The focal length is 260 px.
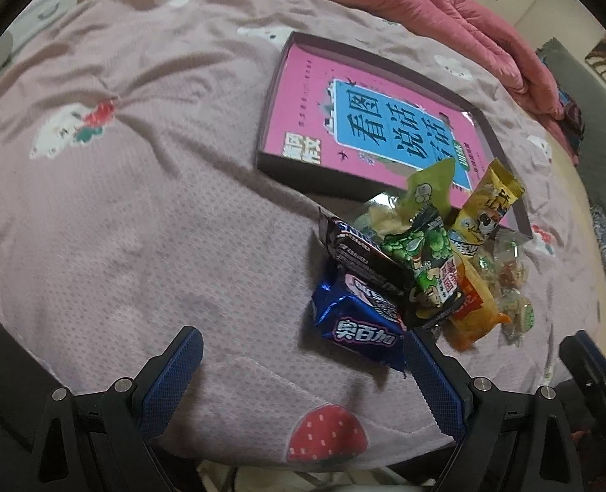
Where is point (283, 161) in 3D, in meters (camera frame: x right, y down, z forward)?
(-0.012, -0.052, 0.156)

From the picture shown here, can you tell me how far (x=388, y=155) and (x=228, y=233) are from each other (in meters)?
0.16

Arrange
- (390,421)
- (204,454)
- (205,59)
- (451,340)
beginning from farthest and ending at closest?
(205,59)
(451,340)
(390,421)
(204,454)

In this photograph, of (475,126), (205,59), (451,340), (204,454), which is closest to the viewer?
(204,454)

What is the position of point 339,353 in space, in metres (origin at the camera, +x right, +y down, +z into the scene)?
(0.022, 0.065, 0.150)

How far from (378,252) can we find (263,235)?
70 mm

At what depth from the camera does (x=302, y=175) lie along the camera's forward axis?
16.5 cm

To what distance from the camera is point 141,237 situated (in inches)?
5.53

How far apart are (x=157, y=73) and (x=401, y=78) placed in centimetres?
30.1

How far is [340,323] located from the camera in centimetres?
13.4

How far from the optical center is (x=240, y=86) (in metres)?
0.21

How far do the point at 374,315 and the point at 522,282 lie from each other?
0.623ft

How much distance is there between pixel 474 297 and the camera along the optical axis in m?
0.15

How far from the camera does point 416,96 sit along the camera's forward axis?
11.58 inches

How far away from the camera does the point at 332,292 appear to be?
14.0 centimetres

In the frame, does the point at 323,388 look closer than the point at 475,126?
Yes

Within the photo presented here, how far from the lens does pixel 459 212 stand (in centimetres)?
18.0

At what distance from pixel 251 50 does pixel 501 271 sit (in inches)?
13.68

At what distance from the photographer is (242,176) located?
0.17m

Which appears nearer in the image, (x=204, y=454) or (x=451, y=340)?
(x=204, y=454)

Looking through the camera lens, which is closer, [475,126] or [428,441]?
[428,441]

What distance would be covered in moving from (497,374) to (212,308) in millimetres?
243

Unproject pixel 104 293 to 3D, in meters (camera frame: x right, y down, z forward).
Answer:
(-0.122, 0.028, 0.124)
